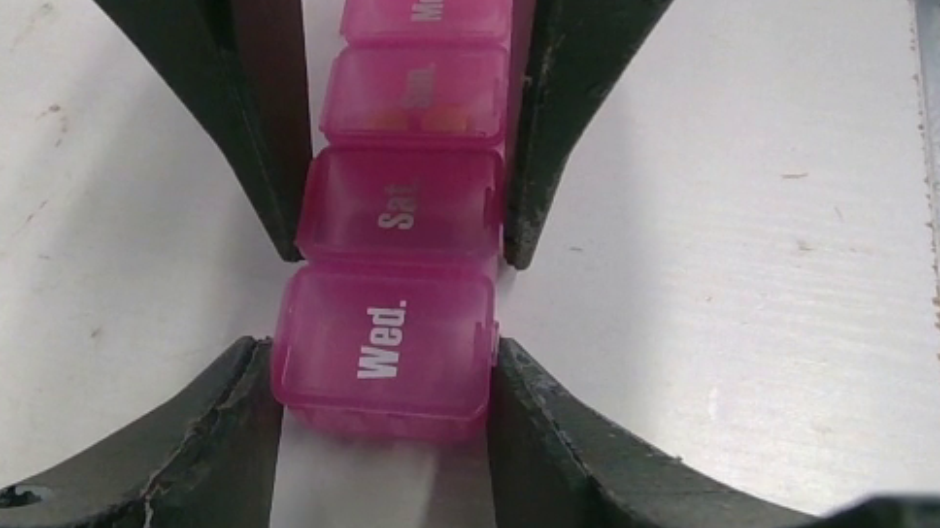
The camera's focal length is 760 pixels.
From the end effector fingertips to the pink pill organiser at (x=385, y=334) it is 1.5 centimetres.
